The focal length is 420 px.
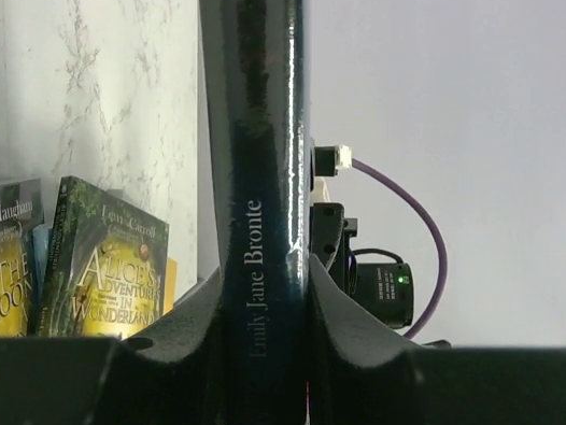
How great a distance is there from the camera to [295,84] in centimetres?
7.9

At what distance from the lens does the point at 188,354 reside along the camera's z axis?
67mm

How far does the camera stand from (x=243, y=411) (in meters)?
0.101

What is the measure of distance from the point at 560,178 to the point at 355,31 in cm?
48.7

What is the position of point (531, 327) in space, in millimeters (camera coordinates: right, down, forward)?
(499, 232, 853)

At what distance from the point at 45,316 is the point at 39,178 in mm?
127

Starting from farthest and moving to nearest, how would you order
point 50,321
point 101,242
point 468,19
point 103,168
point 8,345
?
point 468,19
point 103,168
point 101,242
point 50,321
point 8,345

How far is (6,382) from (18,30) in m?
0.386

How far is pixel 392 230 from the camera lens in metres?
0.857

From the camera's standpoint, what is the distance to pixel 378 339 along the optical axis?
0.254ft

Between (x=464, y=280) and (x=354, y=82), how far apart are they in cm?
45.4

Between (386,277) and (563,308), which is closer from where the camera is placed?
(386,277)

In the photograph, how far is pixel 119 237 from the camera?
381mm

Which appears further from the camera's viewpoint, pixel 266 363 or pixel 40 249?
pixel 40 249

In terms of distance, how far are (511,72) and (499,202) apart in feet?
0.820

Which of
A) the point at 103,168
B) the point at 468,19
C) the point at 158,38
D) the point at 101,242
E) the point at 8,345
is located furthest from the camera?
the point at 468,19

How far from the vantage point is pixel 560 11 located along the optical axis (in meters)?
0.785

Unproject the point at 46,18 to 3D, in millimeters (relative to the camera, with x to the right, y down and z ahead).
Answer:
(-209, -171, 363)

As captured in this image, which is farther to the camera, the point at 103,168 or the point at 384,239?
the point at 384,239

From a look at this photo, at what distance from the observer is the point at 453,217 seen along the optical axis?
844 millimetres

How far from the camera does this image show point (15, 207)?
289 mm

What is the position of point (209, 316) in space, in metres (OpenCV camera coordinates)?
(-0.016, 0.023, 0.092)

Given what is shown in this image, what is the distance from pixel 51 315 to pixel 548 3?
3.096 ft
